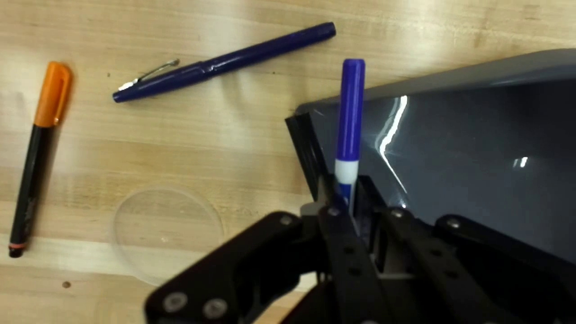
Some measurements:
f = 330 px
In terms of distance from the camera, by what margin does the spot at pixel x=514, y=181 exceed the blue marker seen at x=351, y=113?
That's about 6.7 centimeters.

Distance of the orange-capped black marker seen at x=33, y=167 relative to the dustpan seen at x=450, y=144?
I'd say 27.0 centimeters.

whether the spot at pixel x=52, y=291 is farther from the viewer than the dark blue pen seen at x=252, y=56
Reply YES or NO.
YES

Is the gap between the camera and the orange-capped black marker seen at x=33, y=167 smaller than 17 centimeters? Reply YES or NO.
NO

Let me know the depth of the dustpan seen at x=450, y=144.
Depth: 21.3 centimeters.

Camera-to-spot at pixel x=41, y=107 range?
I'd say 20.5 centimeters.

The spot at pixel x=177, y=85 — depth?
It's 19.9 centimeters away.

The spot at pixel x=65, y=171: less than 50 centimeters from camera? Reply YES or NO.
YES

